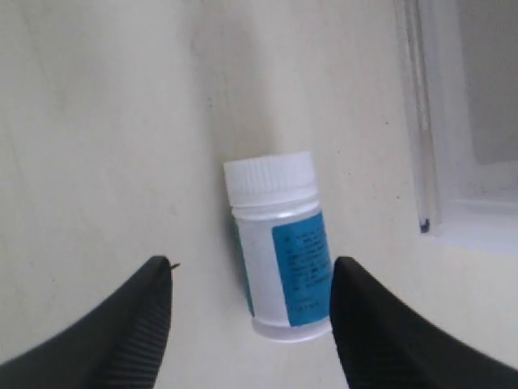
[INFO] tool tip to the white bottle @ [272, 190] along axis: 1.6 in
